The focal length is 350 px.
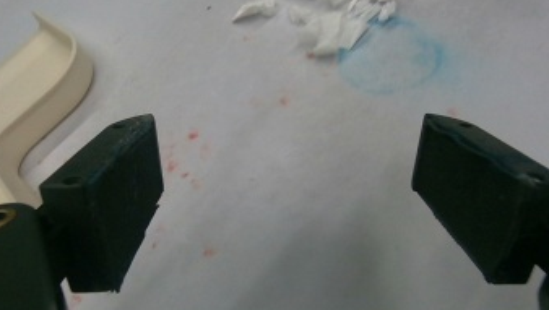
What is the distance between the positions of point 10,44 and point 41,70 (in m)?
0.064

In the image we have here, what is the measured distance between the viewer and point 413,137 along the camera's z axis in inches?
5.49

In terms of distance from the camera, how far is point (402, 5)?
178 mm

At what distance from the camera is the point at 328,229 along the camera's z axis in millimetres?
128

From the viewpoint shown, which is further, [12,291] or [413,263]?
[413,263]

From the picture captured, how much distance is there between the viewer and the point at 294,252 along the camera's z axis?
127 millimetres

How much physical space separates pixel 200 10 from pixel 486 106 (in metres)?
0.168

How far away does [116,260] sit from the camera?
0.077m

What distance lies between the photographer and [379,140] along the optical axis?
14.2cm

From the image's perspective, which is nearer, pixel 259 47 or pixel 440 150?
pixel 440 150

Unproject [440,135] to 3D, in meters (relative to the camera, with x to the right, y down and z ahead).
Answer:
(0.042, -0.005, 0.088)

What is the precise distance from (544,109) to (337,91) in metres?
0.079

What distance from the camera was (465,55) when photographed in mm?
153

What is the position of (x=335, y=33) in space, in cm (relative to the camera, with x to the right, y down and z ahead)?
(2.9, -5.9, 17.1)

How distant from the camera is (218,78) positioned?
184 millimetres

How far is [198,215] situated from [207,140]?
37 mm

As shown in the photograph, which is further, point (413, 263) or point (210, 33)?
point (210, 33)

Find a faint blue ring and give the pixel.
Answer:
(392,55)
